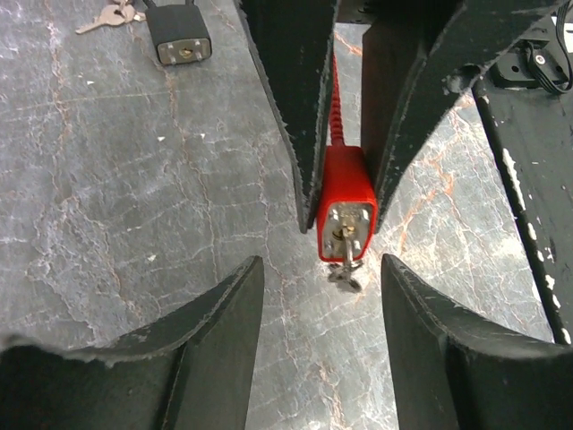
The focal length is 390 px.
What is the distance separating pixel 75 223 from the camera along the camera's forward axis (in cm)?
21.6

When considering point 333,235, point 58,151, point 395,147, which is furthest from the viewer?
point 58,151

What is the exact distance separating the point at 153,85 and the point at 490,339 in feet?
0.787

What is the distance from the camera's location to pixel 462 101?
268 millimetres

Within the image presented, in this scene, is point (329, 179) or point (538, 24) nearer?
point (329, 179)

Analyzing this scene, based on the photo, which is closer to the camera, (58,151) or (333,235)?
(333,235)

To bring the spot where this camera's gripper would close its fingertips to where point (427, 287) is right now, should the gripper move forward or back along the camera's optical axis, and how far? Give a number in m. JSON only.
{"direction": "back", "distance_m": 0.044}

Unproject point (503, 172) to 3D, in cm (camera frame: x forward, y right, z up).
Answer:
(25.2, 15.0, 2.9)

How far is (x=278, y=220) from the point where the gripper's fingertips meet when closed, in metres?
0.081

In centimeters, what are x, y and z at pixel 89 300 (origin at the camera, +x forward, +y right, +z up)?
(20.3, -9.8, -4.3)

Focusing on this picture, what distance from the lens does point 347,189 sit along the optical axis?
12.7 cm

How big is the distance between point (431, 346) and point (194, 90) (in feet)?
0.733

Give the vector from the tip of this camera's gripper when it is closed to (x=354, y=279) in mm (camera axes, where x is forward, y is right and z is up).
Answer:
(68, 25, -17)

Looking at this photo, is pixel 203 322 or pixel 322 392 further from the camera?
pixel 322 392

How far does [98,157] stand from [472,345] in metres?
0.223

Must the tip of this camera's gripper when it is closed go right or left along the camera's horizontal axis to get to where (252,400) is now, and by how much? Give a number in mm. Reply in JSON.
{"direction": "left", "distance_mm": 30}

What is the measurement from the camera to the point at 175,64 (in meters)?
0.253

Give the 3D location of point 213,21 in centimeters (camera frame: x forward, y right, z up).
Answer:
(27.2, -4.9, 13.2)

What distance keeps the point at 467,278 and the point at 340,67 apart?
164mm

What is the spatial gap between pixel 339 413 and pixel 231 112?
7.24 inches

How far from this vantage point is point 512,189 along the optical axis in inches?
9.76

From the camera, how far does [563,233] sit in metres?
0.239

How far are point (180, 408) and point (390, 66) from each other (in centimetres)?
9.5

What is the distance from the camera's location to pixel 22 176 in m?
0.223

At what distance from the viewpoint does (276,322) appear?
0.206 m

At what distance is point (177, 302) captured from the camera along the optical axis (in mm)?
206

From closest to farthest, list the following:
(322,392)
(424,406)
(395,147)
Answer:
(424,406), (395,147), (322,392)
